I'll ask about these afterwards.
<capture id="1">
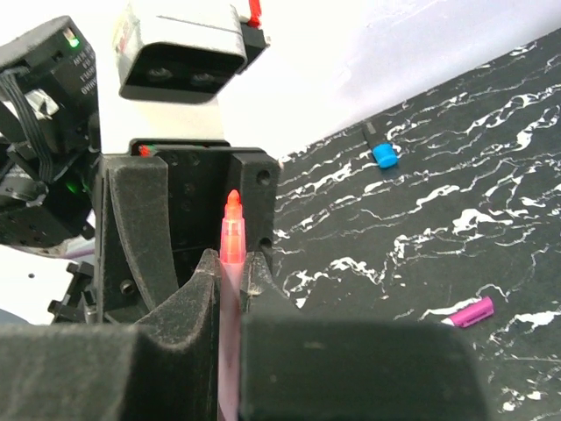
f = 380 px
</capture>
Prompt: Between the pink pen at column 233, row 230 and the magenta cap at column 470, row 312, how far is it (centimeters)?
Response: about 31.5 centimetres

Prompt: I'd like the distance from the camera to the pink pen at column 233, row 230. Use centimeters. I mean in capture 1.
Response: about 13.3 centimetres

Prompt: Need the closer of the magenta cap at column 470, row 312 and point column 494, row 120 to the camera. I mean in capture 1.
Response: the magenta cap at column 470, row 312

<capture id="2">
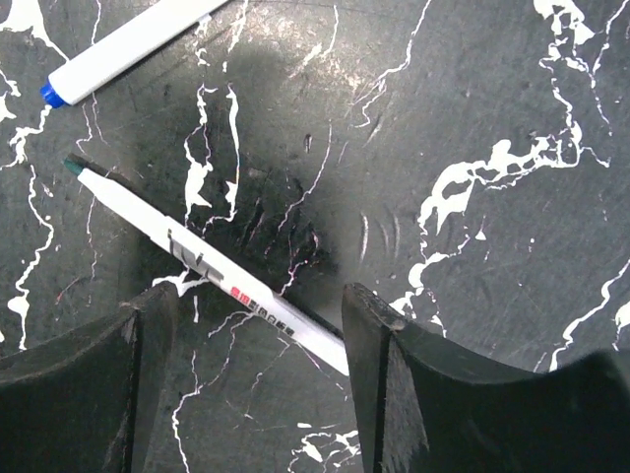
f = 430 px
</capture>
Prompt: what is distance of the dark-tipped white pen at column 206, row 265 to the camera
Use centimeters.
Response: about 14.5 centimetres

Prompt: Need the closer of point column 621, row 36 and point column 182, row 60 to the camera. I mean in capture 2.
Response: point column 182, row 60

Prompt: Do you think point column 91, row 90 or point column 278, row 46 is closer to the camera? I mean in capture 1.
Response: point column 91, row 90

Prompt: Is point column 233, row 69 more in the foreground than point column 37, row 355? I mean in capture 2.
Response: no

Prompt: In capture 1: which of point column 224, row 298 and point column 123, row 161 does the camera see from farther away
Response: point column 123, row 161

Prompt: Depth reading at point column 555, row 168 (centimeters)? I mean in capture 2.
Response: about 16.6 centimetres

